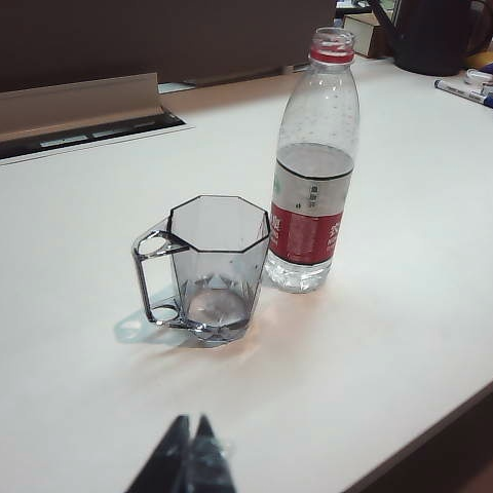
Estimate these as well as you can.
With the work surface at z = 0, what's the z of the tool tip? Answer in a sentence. The drop is 0.215 meters.
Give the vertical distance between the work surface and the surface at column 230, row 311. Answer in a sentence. Its height is 0.034 meters.
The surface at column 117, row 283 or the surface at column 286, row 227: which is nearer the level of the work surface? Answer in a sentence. It's the surface at column 117, row 283.
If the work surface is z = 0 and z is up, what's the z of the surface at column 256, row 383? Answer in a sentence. It's 0.000 meters up.
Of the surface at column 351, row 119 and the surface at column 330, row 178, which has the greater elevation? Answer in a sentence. The surface at column 351, row 119 is higher.
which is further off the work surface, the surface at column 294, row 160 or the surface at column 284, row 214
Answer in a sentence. The surface at column 294, row 160 is higher.
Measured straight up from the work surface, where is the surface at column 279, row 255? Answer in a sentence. It's 0.037 meters up.
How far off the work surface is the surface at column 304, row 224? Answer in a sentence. Its height is 0.079 meters.
